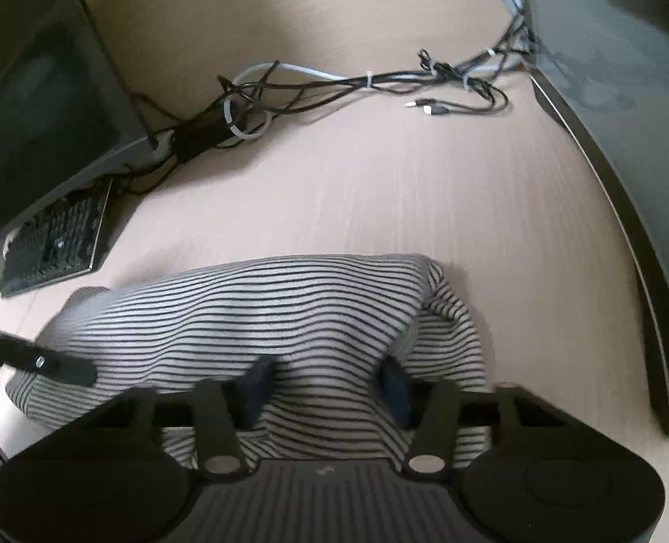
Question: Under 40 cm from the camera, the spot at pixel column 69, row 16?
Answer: Yep

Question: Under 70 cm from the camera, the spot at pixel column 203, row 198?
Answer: Yep

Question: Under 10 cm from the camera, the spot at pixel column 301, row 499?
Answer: Yep

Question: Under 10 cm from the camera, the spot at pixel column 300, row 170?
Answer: Nope

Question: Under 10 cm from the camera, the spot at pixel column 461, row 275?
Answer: Nope

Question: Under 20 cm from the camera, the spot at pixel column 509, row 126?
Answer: Nope

